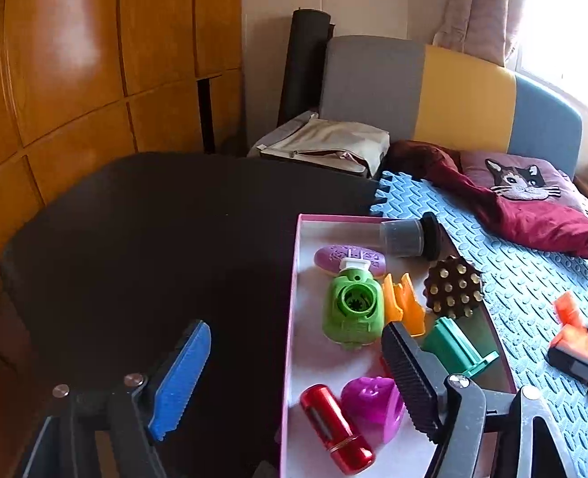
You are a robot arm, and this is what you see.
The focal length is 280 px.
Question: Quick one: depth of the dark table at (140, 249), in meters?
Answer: 0.352 meters

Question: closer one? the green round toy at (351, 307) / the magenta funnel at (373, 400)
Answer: the magenta funnel

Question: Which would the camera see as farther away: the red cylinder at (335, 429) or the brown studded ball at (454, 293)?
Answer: the brown studded ball

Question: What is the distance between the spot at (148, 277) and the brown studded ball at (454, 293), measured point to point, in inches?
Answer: 13.5 inches

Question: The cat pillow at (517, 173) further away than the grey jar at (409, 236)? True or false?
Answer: true

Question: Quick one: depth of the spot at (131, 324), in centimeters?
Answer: 25.2 centimeters

